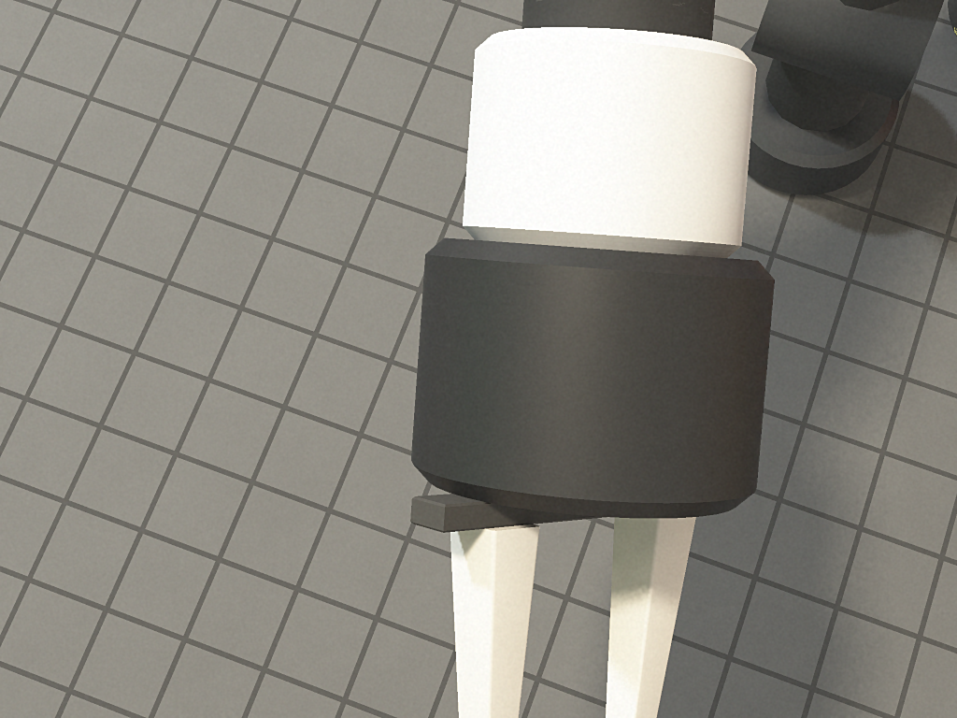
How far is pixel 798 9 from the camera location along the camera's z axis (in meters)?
0.572

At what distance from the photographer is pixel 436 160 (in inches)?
26.84

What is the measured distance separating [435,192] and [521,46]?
35.4 centimetres

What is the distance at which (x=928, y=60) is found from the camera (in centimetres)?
69.8

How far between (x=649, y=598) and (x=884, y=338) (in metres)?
0.326

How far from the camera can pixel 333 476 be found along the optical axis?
2.088 feet

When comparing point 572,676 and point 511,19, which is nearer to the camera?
point 572,676

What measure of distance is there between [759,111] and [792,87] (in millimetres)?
27

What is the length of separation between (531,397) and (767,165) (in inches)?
14.62

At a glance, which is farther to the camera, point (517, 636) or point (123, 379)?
point (123, 379)

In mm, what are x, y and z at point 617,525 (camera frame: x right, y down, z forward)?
(34, 40, 372)

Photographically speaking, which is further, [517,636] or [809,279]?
[809,279]

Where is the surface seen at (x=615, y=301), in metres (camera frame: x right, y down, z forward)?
(0.028, -0.012, 0.311)

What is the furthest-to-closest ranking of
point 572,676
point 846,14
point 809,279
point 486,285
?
point 809,279 > point 572,676 > point 846,14 > point 486,285

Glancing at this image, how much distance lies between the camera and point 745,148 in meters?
0.336

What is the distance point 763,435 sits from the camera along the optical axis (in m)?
0.642

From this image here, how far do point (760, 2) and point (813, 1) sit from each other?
14.1 cm

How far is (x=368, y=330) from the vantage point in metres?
0.656

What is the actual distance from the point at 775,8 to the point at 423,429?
0.998ft

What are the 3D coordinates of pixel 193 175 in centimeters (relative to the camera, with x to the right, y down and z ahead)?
(-12.6, -8.1, 67.9)

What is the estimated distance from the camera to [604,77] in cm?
31.6

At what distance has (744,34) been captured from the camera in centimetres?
70.2

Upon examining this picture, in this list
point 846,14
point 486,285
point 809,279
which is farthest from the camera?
point 809,279
